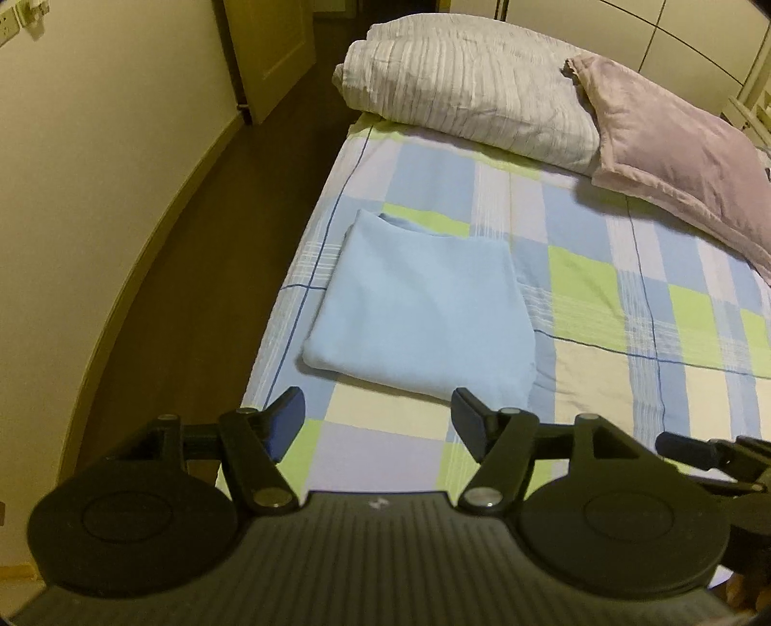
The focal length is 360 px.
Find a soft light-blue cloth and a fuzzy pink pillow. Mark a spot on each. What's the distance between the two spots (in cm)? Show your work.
Soft light-blue cloth: at (421, 311), depth: about 46.3 cm
Fuzzy pink pillow: at (668, 153), depth: about 49.5 cm
Gap in the image plane: about 61.9 cm
Depth gap = 49.5 - 46.3 = 3.2 cm
Straight-line distance = sqrt(gap in the image plane^2 + depth gap^2) = sqrt(61.9^2 + 3.2^2) = 62.0 cm
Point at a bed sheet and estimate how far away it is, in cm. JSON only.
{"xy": [651, 320], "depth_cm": 50.0}
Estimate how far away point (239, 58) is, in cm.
115.8
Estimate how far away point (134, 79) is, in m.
0.742
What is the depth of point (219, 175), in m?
1.358
